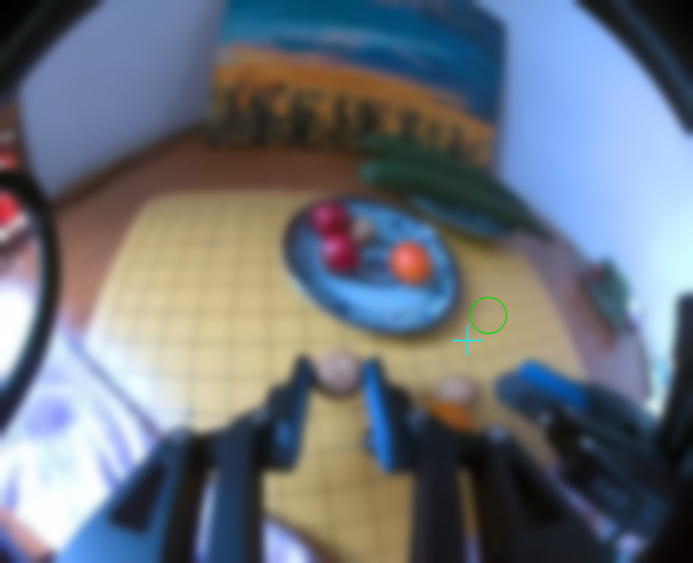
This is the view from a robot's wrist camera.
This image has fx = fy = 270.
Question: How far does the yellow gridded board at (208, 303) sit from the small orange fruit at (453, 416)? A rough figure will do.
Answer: about 17 centimeters

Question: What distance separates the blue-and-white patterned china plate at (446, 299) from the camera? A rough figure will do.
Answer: about 20 centimeters

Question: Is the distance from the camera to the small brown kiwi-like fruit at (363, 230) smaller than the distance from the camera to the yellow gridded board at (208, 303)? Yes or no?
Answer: no

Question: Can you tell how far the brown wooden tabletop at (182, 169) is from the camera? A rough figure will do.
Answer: about 27 centimeters

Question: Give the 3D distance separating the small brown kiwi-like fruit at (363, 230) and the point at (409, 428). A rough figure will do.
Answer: about 16 centimeters

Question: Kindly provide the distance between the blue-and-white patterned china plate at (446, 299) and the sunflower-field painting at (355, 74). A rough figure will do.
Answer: about 35 centimeters

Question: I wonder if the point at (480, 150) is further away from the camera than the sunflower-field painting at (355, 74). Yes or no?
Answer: yes

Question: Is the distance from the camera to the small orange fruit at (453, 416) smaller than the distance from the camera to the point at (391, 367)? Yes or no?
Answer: yes

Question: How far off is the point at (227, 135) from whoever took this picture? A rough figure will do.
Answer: about 31 centimeters

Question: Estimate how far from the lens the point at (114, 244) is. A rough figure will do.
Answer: about 18 centimeters

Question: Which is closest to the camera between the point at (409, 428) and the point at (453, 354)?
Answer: the point at (409, 428)

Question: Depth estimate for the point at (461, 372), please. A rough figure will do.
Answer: about 17 centimeters

